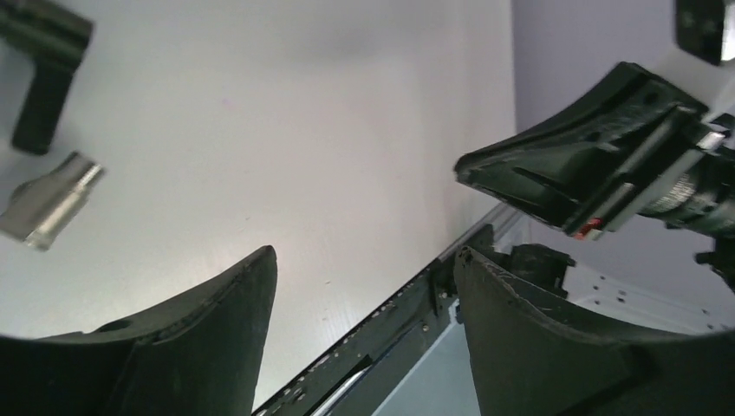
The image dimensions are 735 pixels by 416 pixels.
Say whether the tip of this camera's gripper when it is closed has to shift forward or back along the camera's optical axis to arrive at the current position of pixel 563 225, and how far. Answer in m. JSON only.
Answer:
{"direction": "forward", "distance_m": 0.096}

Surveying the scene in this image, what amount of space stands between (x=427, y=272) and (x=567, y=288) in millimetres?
178

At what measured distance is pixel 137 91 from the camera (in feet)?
0.765

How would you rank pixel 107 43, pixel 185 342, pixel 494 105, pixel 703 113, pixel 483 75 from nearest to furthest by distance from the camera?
pixel 185 342, pixel 703 113, pixel 107 43, pixel 483 75, pixel 494 105

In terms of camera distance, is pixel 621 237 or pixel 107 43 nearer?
pixel 107 43

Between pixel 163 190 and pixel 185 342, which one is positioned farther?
pixel 163 190

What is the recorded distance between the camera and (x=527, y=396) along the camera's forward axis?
81mm

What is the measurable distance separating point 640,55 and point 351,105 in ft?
1.735

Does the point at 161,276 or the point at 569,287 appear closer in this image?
the point at 161,276

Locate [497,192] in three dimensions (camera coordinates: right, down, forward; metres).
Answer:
(0.085, -0.011, 0.247)

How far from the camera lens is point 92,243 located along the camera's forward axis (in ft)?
0.735

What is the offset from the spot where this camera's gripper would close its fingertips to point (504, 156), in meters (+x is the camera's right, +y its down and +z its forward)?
(0.086, -0.051, 0.083)

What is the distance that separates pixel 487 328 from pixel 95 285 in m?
0.236

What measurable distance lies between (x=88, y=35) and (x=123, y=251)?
0.416ft

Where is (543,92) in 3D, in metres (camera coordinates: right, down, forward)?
(0.333, -0.225, 0.710)

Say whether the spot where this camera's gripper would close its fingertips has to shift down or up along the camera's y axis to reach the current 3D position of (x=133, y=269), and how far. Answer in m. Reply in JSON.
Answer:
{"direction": "down", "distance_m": 0.022}

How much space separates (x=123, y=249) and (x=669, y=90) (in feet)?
1.094

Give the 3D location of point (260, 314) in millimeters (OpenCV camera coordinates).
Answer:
(-36, 35, 124)

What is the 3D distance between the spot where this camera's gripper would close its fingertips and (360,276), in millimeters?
272

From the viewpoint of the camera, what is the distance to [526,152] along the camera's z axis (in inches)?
9.02

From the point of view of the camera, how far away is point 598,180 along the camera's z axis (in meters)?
0.229

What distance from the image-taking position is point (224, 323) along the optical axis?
0.094 metres

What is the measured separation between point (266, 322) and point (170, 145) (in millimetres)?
175

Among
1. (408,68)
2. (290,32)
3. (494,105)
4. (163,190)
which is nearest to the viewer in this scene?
(163,190)

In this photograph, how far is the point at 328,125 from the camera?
355 millimetres

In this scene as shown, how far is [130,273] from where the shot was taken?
24.1 cm

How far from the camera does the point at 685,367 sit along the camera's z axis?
4.4 cm
